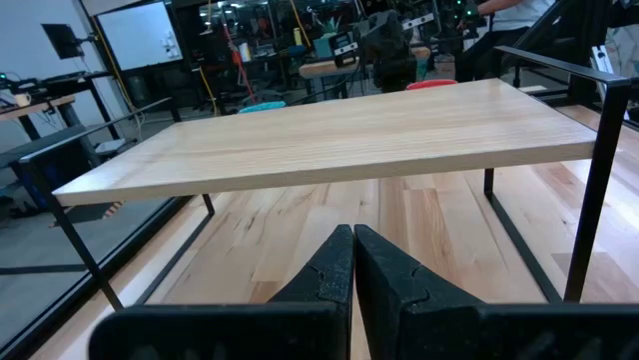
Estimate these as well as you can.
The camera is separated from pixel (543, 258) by 321 millimeters.
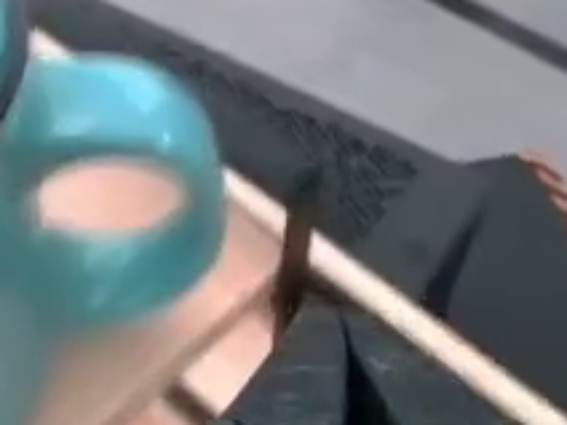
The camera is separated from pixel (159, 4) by 2041 millimeters.
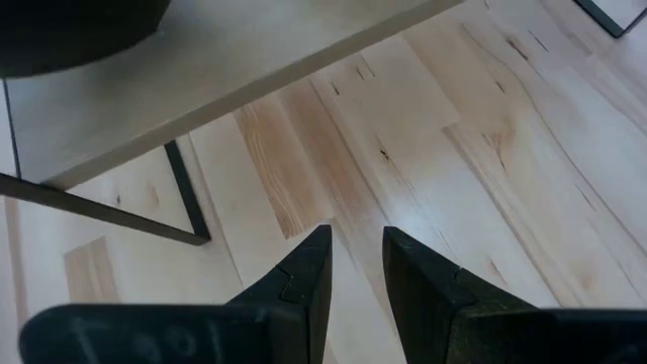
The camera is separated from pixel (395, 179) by 269 millimeters.
